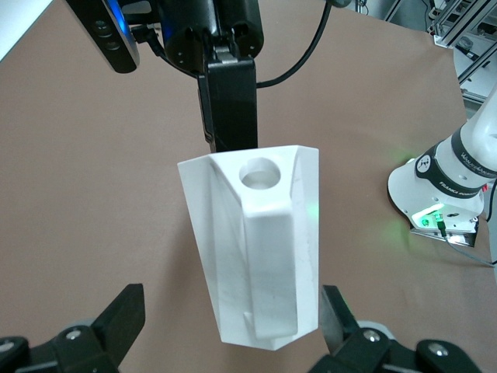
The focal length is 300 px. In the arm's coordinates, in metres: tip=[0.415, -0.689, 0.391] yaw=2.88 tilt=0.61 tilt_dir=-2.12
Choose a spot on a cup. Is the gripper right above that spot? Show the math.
Cup: at (255, 241)
Going straight down, the gripper lands at: (223, 313)
Error right in the image ≈ 0.010 m
Error up in the image ≈ 0.029 m
Image right, in the arm's axes = (cos(yaw), sin(yaw)) = (cos(2.88), sin(2.88)) = (-0.966, 0.259)
Image up, in the arm's axes = (-sin(yaw), cos(yaw)) = (-0.259, -0.966)
Move = error right · image right + error up · image up = 0.010 · (-0.966, 0.259) + 0.029 · (-0.259, -0.966) = (-0.017, -0.025) m
Goal = tip + move = (0.415, -0.689) + (-0.017, -0.025) = (0.398, -0.714) m
Length of the move = √((-0.017)² + (-0.025)²) = 0.030 m
Lined up (within 0.02 m)? 0.030 ≥ 0.02, so no
